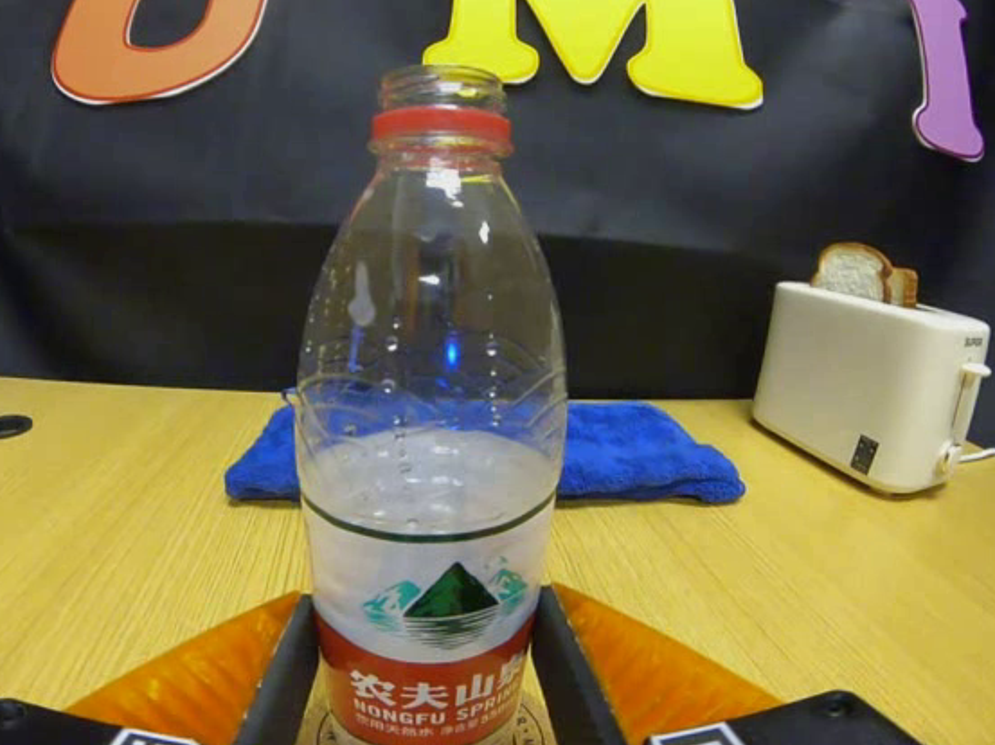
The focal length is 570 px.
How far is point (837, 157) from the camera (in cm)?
46.1
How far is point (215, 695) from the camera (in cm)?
8.9
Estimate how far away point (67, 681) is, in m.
0.155
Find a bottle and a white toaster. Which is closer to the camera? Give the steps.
Bottle: at (430, 346), depth ≈ 9.6 cm
White toaster: at (871, 378), depth ≈ 33.9 cm
Depths: 9.6 < 33.9
Closer to the camera: bottle
